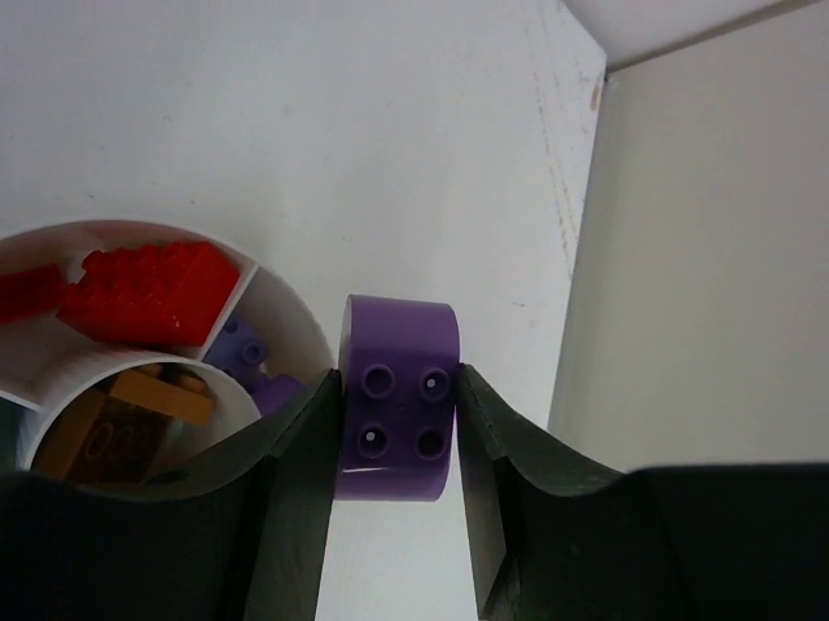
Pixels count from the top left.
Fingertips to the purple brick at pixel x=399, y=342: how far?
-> 1.2 cm
